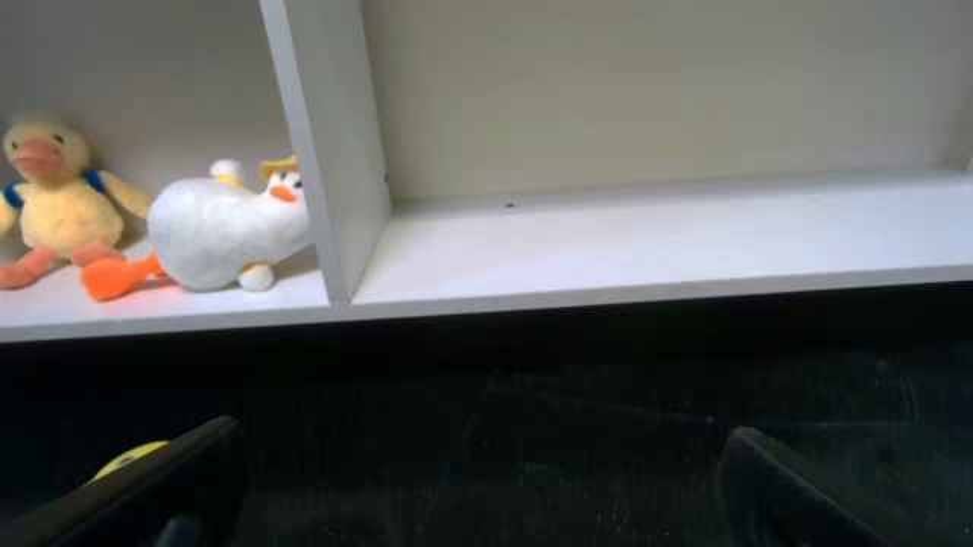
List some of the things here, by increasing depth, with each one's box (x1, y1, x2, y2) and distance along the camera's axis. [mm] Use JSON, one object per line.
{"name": "white plush duck", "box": [82, 158, 310, 301], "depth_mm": 314}
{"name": "yellow plush duck", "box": [0, 122, 152, 290], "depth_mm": 380}

